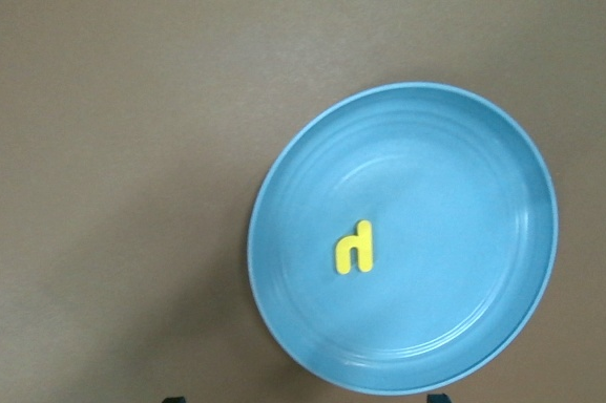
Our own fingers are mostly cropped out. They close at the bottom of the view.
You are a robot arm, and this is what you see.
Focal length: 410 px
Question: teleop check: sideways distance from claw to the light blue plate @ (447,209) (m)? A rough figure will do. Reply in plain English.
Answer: With respect to the gripper tips, the lateral displacement of the light blue plate @ (447,209) is 0.09 meters to the right.

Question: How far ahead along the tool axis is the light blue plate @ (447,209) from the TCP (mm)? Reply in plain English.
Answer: Along where the gripper points, the separation between its tips and the light blue plate @ (447,209) is 111 millimeters.

